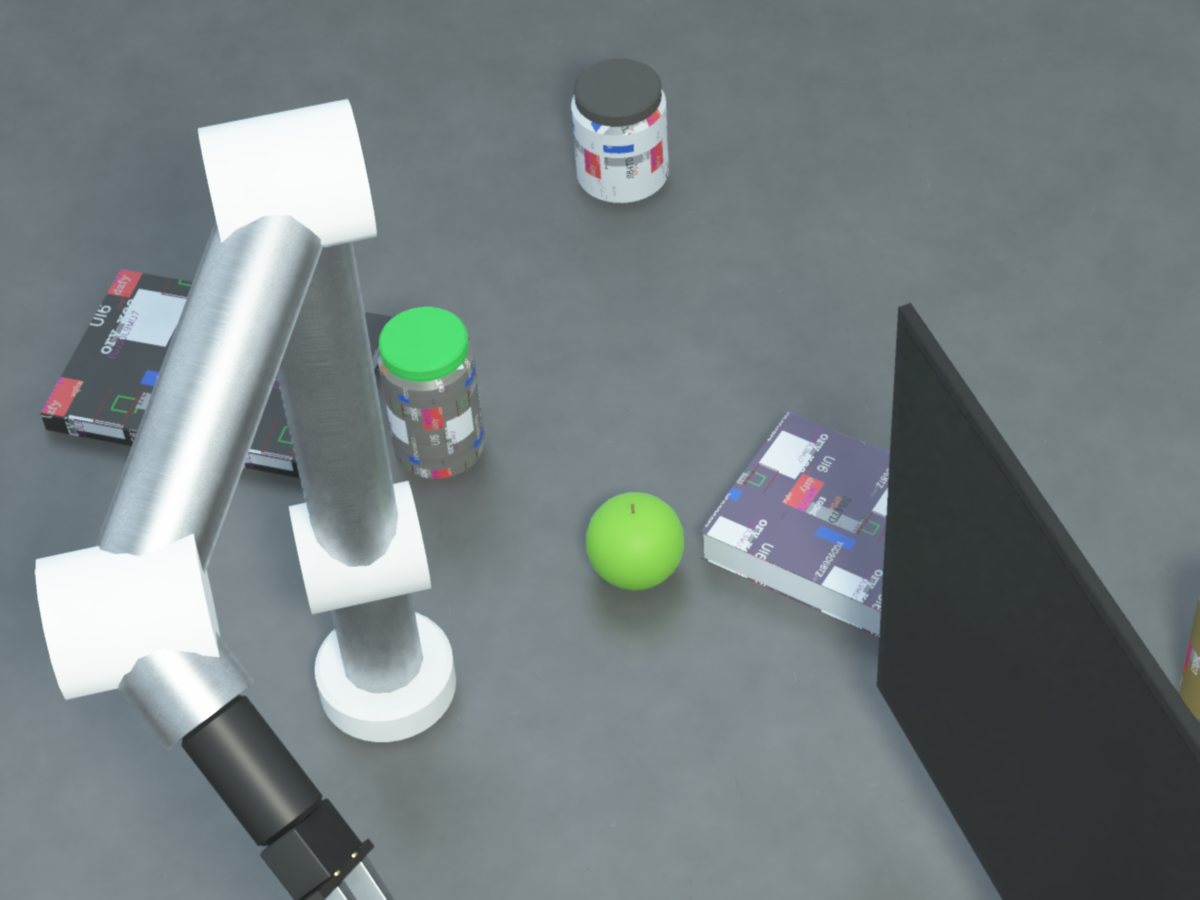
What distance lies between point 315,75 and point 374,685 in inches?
28.73

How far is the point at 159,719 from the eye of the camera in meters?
1.31

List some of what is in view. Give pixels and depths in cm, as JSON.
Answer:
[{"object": "jar", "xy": [620, 130], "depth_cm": 210.7}]

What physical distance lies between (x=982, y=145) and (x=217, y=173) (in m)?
1.02

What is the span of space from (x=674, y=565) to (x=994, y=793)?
40.3cm

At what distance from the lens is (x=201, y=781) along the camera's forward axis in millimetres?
1809

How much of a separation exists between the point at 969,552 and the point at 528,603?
533 millimetres

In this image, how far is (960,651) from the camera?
151.4 cm

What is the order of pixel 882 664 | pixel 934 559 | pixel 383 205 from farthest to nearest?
pixel 383 205, pixel 882 664, pixel 934 559

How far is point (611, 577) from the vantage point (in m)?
1.87

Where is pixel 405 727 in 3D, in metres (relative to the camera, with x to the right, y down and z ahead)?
(-0.141, 0.202, 1.810)

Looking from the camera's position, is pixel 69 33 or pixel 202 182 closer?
pixel 202 182

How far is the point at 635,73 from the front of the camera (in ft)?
6.98

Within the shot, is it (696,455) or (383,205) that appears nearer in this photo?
(696,455)

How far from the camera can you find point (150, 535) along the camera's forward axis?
1.31m

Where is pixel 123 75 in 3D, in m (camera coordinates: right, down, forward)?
(-0.444, -0.349, 2.321)

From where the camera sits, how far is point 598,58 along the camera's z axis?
2.30 meters

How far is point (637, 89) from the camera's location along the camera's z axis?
6.937ft
